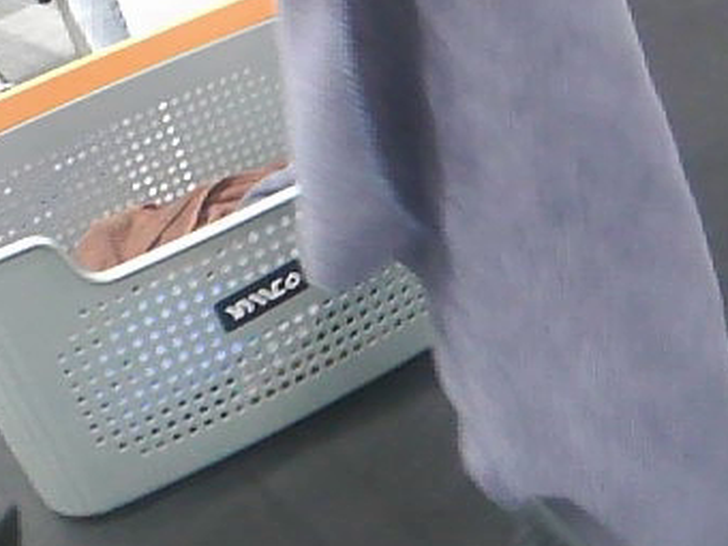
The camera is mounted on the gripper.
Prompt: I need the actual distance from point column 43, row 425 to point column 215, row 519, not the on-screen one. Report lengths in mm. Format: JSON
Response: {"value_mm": 111}

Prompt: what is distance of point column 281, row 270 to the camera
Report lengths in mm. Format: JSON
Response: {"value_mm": 601}

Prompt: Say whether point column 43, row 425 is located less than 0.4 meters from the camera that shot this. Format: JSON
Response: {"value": false}

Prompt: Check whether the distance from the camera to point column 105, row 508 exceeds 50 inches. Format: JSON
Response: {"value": false}

